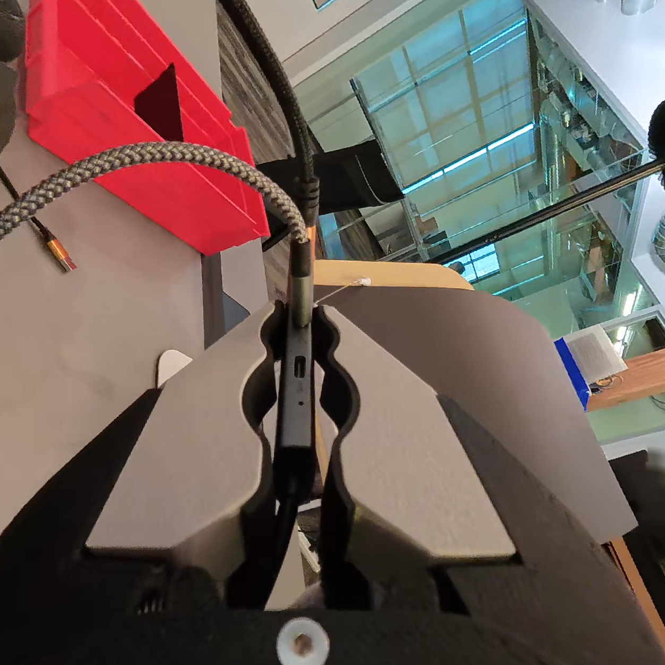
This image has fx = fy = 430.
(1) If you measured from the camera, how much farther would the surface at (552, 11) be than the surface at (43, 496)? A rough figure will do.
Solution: 371 centimetres
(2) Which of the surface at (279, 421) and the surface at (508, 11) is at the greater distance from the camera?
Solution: The surface at (508, 11)
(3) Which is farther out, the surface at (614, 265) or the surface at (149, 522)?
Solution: The surface at (614, 265)
